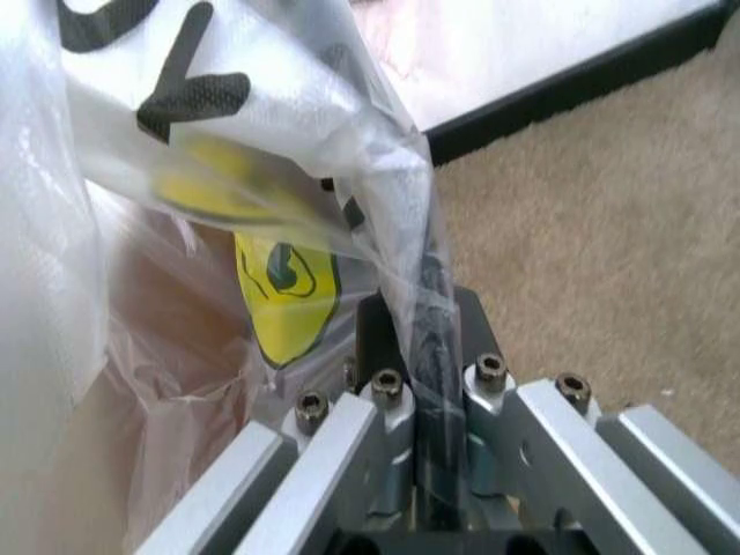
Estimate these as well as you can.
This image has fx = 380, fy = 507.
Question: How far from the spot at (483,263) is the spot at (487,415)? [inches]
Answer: 15.2 inches

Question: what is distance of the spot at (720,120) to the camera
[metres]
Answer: 0.442 metres

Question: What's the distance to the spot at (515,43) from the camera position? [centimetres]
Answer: 43.6 centimetres

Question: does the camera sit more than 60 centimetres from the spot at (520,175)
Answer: Nope

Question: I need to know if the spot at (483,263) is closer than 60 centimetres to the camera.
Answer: Yep

